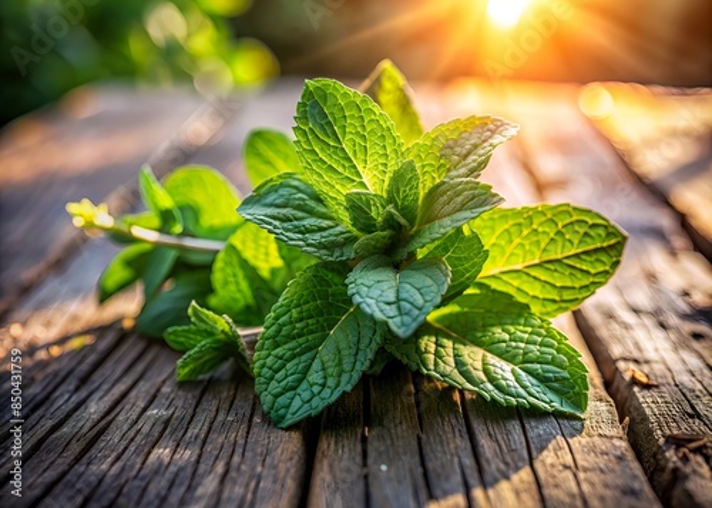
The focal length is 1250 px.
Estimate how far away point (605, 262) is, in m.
0.335
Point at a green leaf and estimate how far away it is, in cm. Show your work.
Pixel: (499, 355)
Opposite edges: (389, 342), (587, 382)
Span in pixels = √((587 − 389)² + (382 − 342)²) = 202 px
True span ≈ 5.2 cm
Depth = focal length × true span ÷ span in pixels = 1250 × 5.2 ÷ 202 = 32.2 cm
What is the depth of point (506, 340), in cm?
32.6
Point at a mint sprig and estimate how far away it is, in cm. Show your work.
Pixel: (363, 258)
Opposite edges: (77, 224), (607, 279)
Span in pixels = √((607 − 77)² + (279 − 224)²) = 533 px
True span ≈ 14.2 cm
Depth = focal length × true span ÷ span in pixels = 1250 × 14.2 ÷ 533 = 33.3 cm
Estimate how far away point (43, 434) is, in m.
0.328
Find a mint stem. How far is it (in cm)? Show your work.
Pixel: (174, 239)
Opposite edges: (124, 231), (221, 248)
Span in pixels = √((221 − 124)² + (248 − 231)²) = 98 px
True span ≈ 3.0 cm
Depth = focal length × true span ÷ span in pixels = 1250 × 3.0 ÷ 98 = 38.3 cm
